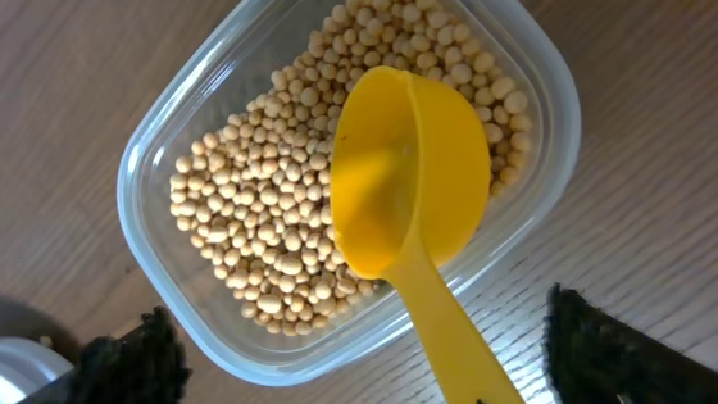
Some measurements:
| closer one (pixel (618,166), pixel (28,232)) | Pixel (618,166). |
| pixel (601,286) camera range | 0.188 meters. |
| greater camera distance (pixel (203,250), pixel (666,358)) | Pixel (203,250). |
